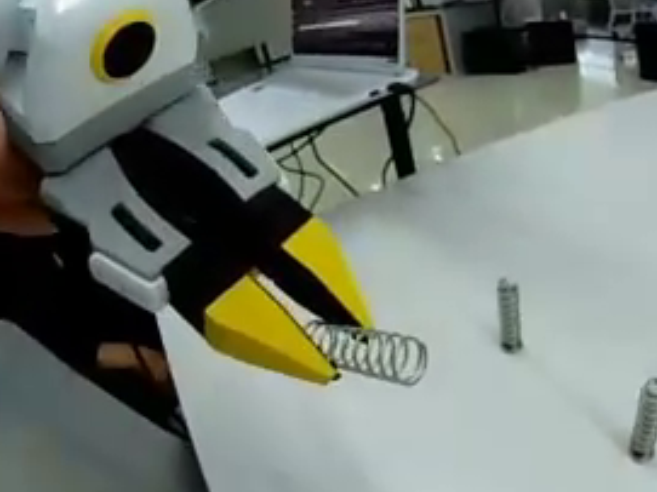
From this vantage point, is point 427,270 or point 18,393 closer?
point 18,393

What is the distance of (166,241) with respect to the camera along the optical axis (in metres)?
0.175

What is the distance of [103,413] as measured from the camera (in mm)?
318

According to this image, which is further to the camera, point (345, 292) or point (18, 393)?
point (18, 393)

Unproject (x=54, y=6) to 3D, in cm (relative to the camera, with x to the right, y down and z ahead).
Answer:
(-9.0, -8.1, 13.8)

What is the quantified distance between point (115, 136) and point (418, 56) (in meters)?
5.440

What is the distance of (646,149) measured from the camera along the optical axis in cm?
61.5

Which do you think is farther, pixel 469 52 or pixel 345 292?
pixel 469 52

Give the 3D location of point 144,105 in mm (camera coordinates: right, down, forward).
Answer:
(-73, -57, 189)

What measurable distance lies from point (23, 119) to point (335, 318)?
0.136 m

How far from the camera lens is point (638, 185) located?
525 mm

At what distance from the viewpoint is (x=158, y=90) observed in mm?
190

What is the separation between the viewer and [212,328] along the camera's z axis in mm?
166

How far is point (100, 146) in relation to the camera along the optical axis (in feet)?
0.605

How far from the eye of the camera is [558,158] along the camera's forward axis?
64.0 cm

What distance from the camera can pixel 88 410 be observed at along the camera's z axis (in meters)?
0.308

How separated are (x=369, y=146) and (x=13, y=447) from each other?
3.295m

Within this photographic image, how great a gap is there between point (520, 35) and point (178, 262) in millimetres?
5332

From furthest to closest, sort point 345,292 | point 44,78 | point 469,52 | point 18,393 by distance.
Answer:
point 469,52
point 18,393
point 345,292
point 44,78

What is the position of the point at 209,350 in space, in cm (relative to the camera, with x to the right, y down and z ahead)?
(-11.1, 9.3, 45.8)

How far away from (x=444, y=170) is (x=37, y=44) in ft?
1.996

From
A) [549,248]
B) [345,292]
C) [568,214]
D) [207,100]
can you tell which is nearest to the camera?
[345,292]

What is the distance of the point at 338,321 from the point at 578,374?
0.707 ft
